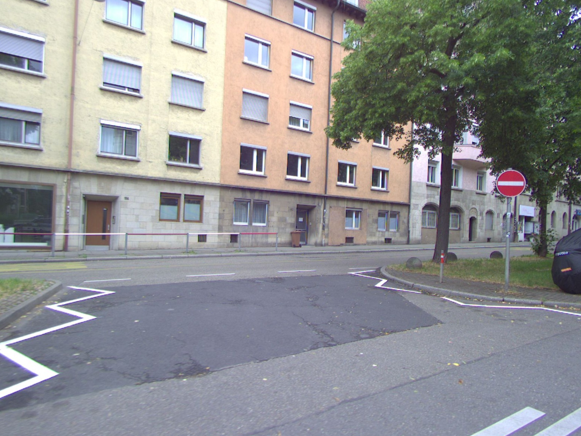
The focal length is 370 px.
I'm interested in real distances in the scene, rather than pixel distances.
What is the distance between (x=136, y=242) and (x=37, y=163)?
511cm

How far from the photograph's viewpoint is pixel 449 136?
12795 mm

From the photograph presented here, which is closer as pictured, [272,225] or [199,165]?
[199,165]

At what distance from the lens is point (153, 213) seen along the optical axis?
57.2ft

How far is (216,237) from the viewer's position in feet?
63.1

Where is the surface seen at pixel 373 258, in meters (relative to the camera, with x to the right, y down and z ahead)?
(3.53, 1.66, 15.93)

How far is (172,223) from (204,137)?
4553 millimetres

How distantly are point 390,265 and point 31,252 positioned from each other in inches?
531

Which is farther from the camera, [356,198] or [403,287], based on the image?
[356,198]

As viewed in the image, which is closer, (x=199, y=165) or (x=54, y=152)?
(x=54, y=152)

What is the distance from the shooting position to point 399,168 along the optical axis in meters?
27.4

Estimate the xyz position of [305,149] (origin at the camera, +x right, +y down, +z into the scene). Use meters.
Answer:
(0.88, -4.03, 22.58)

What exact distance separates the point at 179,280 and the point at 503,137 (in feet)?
34.8

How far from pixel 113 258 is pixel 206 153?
288 inches

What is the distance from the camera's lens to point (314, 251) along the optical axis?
19.3m

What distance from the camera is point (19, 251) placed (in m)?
13.9

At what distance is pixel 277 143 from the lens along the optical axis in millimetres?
21373

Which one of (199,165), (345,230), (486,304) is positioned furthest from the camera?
(345,230)

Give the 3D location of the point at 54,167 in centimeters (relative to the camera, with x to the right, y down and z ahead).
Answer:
(-993, -203, 1494)

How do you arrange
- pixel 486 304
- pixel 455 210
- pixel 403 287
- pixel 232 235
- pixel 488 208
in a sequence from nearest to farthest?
pixel 486 304 < pixel 403 287 < pixel 232 235 < pixel 455 210 < pixel 488 208

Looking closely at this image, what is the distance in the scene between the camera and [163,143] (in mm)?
17627

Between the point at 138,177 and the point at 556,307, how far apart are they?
16.0 meters

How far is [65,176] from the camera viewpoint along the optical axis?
1516cm
